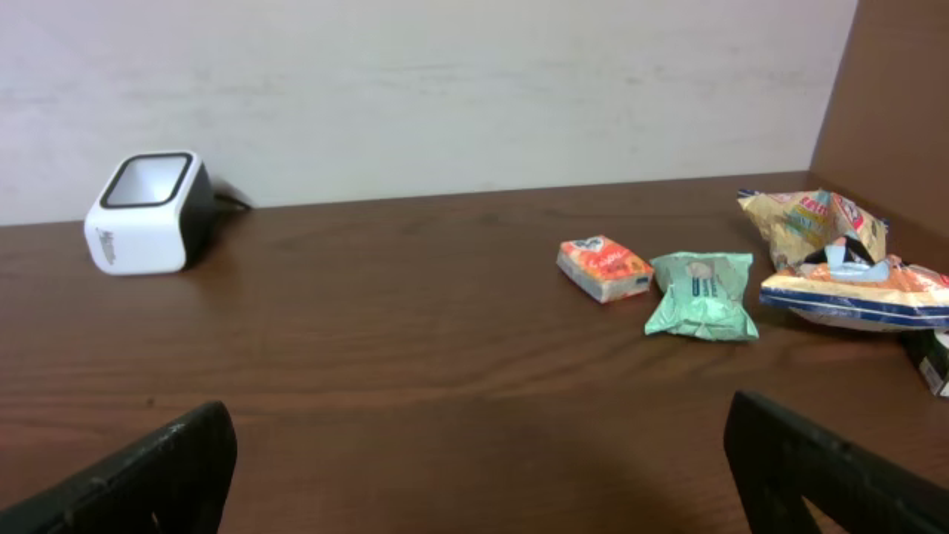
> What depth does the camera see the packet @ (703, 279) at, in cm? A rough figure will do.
38 centimeters
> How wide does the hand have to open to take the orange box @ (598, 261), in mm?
81 millimeters
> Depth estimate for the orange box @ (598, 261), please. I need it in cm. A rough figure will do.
43 centimeters
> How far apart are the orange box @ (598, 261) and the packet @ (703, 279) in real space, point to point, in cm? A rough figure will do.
9 centimeters
